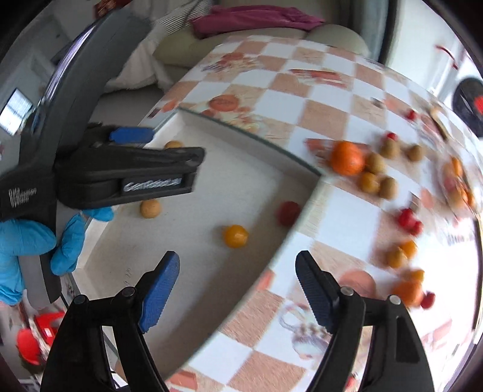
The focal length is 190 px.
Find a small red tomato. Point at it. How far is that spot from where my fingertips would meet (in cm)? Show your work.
Where the fingertips would meet: at (238, 257), depth ~ 12.9 cm
Small red tomato: at (289, 210), depth ~ 17.9 cm
Forward = object depth - fingertip depth = 17.9 - 12.9 = 5.0 cm
Right of the fingertips ~ 5.0 cm
Down from the fingertips ~ -3.2 cm
Distance = sqrt(forward**2 + right**2 + down**2) = sqrt(5.0**2 + 5.0**2 + (-3.2)**2) = 7.8 cm
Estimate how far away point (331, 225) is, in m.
0.169
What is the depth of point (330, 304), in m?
0.064
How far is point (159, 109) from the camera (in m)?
0.281
